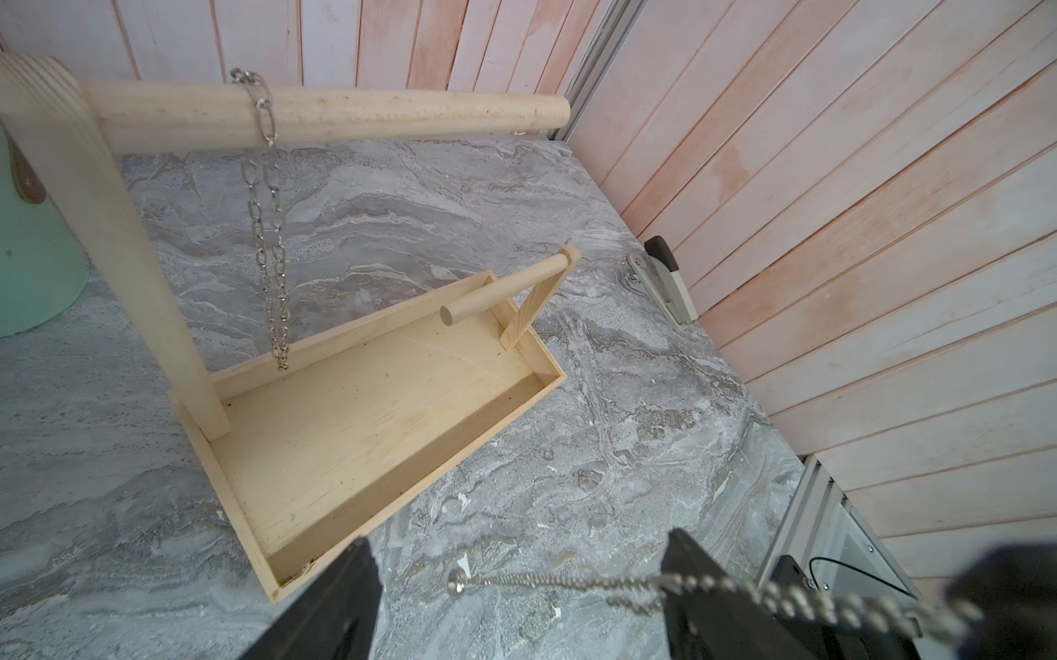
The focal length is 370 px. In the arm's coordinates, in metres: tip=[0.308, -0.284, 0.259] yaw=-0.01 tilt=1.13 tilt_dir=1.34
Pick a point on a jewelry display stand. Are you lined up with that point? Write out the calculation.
Jewelry display stand: pixel (325, 441)
Where the gripper would land if lowered straight down: (381, 591)
Offset right in the image ≈ -0.066 m
Offset up in the image ≈ 0.096 m
Image right, in the arm's axes = (cos(yaw), sin(yaw)) = (cos(-0.01), sin(-0.01)) = (1.000, -0.010)
Image up, in the arm's axes = (-sin(yaw), cos(yaw)) = (0.010, 1.000)
Move = offset right × image right + offset up × image up = -0.066 × (1.000, -0.010) + 0.096 × (0.010, 1.000) = (-0.065, 0.097) m
New position = tip + move = (0.308, -0.284) + (-0.065, 0.097) = (0.243, -0.187) m
Length of the move = √((-0.065)² + 0.097²) = 0.117 m
Lined up (within 0.02 m)? 0.117 ≥ 0.02, so no
